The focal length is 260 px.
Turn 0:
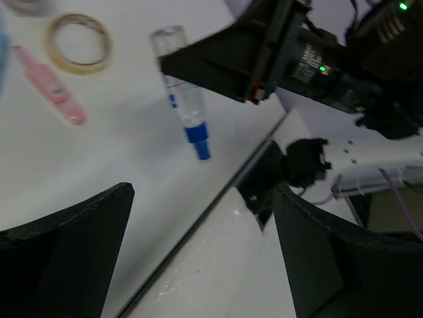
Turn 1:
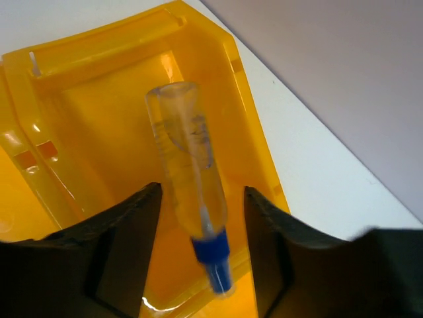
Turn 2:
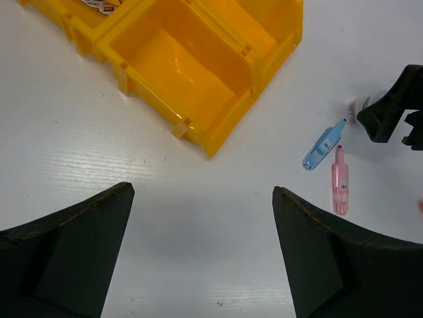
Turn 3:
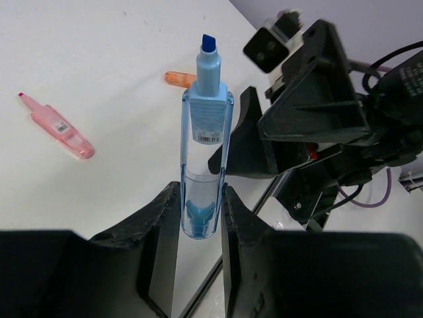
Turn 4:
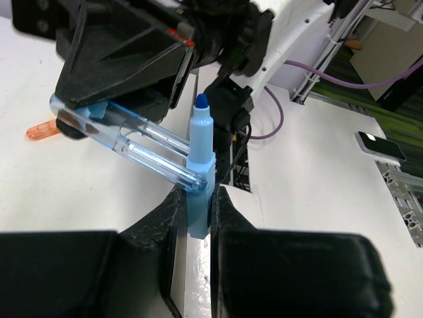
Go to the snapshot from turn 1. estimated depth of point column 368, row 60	17.2 cm
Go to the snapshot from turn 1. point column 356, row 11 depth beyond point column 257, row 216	4.3 cm
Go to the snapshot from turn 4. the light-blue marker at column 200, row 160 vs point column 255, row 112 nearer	the light-blue marker at column 200, row 160
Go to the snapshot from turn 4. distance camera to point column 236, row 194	48.4 cm
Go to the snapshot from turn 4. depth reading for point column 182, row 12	21.9 cm
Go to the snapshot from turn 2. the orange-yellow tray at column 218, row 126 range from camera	33.4 cm
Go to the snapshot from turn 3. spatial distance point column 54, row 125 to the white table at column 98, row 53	15.1 cm
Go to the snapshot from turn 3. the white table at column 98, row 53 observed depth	40.2 cm
